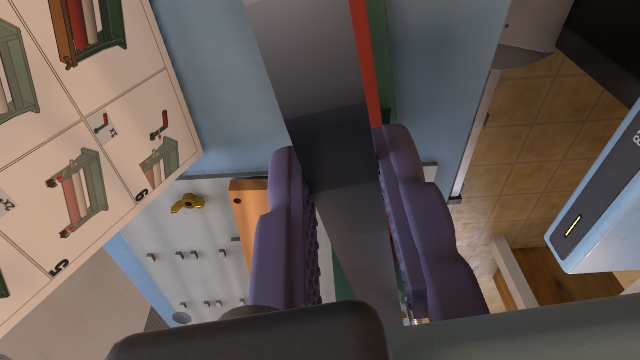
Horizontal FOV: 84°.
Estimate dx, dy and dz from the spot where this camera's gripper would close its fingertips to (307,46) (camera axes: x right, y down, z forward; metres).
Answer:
(0.000, -0.023, -0.041)

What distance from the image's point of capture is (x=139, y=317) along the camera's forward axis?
1.800 metres

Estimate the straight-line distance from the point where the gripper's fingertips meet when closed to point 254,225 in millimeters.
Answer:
353

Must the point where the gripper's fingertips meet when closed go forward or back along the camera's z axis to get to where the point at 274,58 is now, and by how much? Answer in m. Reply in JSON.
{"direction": "back", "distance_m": 0.039}

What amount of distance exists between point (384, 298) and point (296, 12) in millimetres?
150

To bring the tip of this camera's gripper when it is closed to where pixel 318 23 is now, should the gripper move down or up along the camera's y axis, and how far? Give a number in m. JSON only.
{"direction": "up", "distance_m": 0.027}

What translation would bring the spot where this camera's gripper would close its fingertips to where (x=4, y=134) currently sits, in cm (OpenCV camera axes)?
(-20.0, -2.3, 10.9)

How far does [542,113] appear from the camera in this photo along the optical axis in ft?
4.873

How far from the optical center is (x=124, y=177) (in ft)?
1.047

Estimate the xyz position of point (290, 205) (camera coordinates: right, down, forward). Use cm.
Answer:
(-0.8, 0.7, 9.6)

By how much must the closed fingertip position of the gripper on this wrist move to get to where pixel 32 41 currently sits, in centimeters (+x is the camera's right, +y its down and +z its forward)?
(-18.1, -8.2, 10.8)

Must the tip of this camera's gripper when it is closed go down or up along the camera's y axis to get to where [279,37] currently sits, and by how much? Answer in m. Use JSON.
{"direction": "up", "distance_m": 0.024}

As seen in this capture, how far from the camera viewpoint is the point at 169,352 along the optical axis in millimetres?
37

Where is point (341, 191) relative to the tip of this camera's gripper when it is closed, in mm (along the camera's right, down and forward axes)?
(10, 10, -12)

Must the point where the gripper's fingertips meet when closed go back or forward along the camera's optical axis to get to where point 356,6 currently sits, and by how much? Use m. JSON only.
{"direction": "forward", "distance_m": 0.019}

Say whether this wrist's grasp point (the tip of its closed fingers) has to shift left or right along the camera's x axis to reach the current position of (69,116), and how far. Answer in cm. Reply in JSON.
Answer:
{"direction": "left", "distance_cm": 18.1}

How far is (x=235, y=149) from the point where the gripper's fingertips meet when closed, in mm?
308

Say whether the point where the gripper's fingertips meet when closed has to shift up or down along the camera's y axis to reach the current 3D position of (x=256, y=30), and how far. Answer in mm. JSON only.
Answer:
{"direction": "up", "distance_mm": 25}
